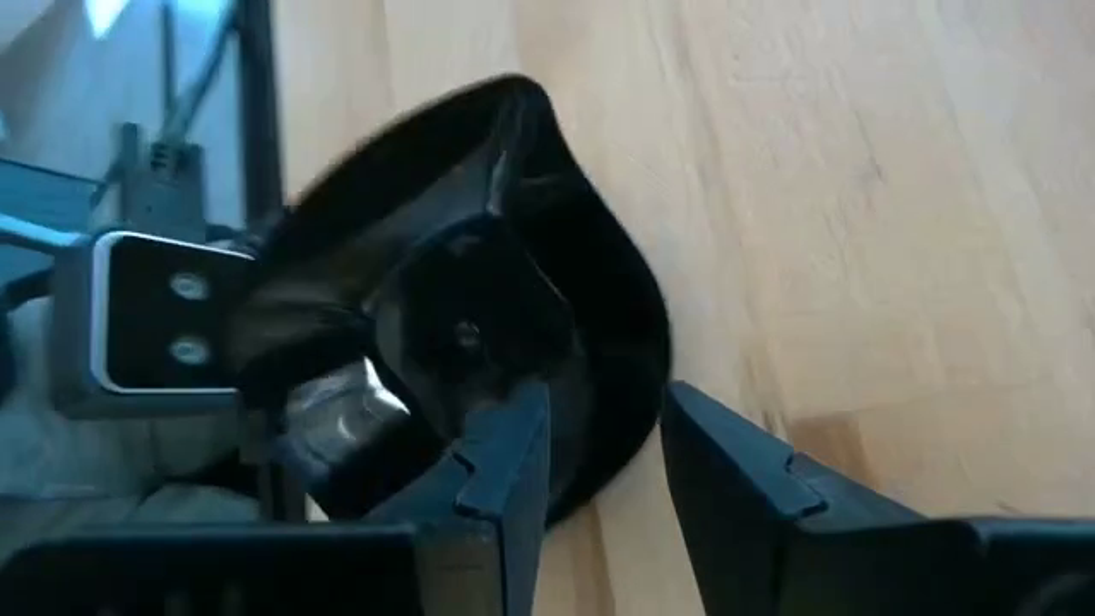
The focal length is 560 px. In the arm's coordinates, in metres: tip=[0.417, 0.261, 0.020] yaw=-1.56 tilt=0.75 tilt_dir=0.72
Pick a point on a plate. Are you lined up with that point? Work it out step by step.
Plate: pixel (565, 276)
Spot straight below the gripper: (628, 405)
Offset right in the picture ≈ -0.007 m
Offset up in the picture ≈ 0.026 m
Picture right, in the arm's axes = (cos(yaw), sin(yaw)) = (cos(-1.56), sin(-1.56)) = (0.011, -1.000)
Picture up, in the arm's axes = (-sin(yaw), cos(yaw)) = (1.000, 0.011)
Move = offset right × picture right + offset up × picture up = -0.007 × (0.011, -1.000) + 0.026 × (1.000, 0.011) = (0.026, 0.007) m
Target = tip + move = (0.417, 0.261) + (0.026, 0.007) = (0.443, 0.268) m
Length of the move = √(0.026² + 0.007²) = 0.027 m
Lined up (within 0.02 m)? 0.027 ≥ 0.02, so no
